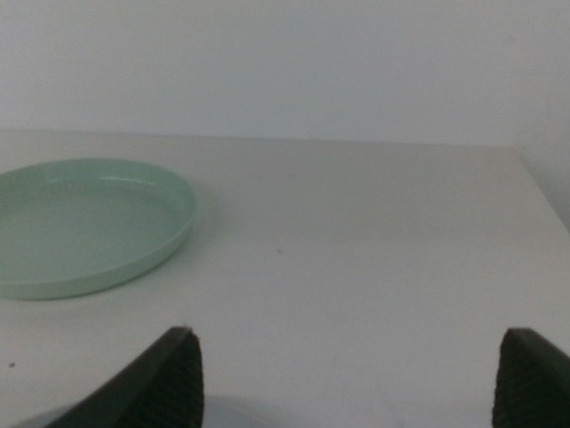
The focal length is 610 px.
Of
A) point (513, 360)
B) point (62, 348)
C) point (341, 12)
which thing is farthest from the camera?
point (341, 12)

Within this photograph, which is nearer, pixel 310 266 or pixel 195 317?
pixel 195 317

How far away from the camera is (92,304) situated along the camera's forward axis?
1.332 ft

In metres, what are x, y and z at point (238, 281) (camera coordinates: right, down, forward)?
(-0.032, 0.047, 0.432)

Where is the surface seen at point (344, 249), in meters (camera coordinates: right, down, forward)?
(0.046, 0.028, 0.469)

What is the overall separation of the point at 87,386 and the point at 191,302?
0.087 metres

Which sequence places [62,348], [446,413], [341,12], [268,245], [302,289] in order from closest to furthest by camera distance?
[446,413] → [62,348] → [302,289] → [268,245] → [341,12]

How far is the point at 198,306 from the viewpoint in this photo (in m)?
0.405

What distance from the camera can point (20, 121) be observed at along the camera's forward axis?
0.665m

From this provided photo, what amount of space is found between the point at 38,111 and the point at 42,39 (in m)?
0.077

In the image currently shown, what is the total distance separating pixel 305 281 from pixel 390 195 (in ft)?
0.506

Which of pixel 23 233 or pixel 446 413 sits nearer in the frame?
pixel 446 413

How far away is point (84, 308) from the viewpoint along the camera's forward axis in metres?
0.403

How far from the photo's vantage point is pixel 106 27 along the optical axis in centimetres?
61.2

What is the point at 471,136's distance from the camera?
646 millimetres

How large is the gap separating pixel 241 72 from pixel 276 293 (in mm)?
289

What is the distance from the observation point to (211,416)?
1.060ft

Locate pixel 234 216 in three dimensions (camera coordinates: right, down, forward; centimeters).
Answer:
(-4.1, 0.2, 51.2)

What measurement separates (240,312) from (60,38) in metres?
0.375

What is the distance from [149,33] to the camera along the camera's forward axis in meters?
0.612

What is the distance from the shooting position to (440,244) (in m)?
0.479

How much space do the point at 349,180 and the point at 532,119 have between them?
0.219 m

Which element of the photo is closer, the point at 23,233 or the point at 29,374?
the point at 29,374
